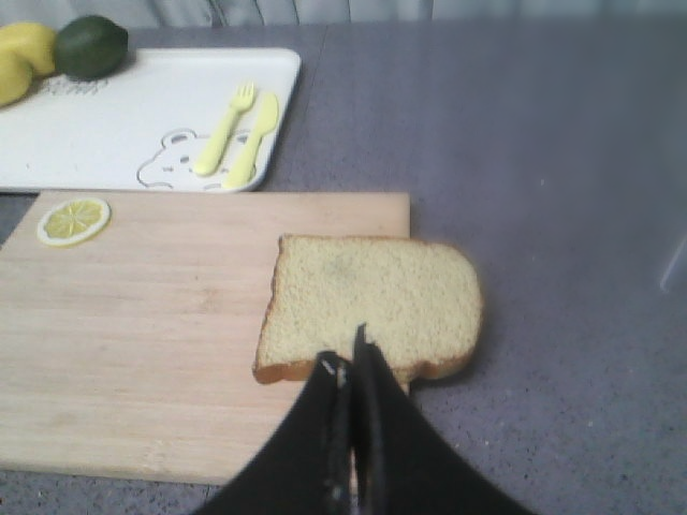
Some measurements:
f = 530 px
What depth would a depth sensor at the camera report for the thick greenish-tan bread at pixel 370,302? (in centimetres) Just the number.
34.6

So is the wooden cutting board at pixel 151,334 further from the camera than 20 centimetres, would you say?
yep

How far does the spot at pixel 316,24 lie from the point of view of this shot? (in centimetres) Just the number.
71.3

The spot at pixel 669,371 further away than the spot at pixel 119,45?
nope

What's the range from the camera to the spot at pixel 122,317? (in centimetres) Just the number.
37.7

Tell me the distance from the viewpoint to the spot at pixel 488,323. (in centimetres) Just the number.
36.9

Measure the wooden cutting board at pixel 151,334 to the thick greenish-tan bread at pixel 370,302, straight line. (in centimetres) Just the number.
15.3

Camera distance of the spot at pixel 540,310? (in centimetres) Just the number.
37.2

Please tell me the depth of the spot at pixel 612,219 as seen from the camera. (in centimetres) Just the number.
42.6

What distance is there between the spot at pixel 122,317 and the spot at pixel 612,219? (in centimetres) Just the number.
38.2

